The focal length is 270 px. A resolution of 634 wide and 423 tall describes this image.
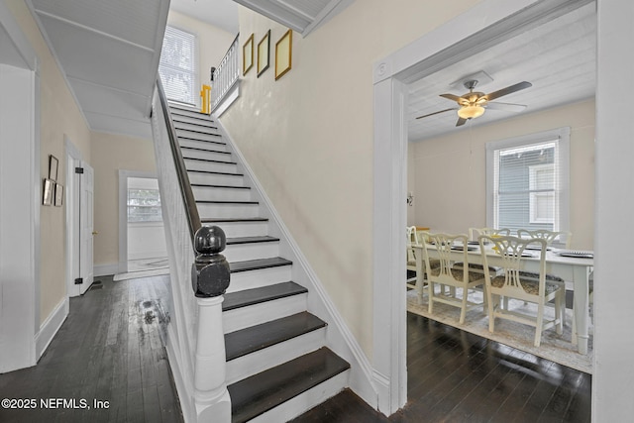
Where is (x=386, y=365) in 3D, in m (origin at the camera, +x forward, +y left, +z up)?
(1.63, -0.42, -0.91)

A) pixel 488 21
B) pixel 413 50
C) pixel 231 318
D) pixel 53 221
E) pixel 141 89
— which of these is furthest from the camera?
pixel 141 89

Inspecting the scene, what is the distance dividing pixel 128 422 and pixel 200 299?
1043mm

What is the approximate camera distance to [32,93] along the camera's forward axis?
208cm

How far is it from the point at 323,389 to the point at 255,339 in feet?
1.74

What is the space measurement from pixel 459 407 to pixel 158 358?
7.17ft

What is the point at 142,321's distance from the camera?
2873mm

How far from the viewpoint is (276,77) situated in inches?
112

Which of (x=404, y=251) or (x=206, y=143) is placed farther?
(x=206, y=143)

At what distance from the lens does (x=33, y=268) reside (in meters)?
2.10

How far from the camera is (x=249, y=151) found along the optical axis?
11.3 feet

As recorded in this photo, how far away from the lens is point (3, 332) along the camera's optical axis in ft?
6.64

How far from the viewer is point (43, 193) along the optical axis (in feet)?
7.66

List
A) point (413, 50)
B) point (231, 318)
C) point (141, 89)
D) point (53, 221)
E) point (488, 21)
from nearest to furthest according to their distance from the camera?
point (488, 21)
point (413, 50)
point (231, 318)
point (53, 221)
point (141, 89)

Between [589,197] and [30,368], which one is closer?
[30,368]

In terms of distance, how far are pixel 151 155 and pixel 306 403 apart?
17.2 ft

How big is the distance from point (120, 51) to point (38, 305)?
2338 millimetres

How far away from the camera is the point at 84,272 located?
3895 mm

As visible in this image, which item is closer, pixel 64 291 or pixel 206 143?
pixel 64 291

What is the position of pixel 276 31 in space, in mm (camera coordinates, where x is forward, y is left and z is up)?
(2924, 429, 1927)

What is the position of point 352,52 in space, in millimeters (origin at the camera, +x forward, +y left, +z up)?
(1917, -246, 1117)

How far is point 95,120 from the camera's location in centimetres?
427

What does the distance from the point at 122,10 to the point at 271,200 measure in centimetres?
192
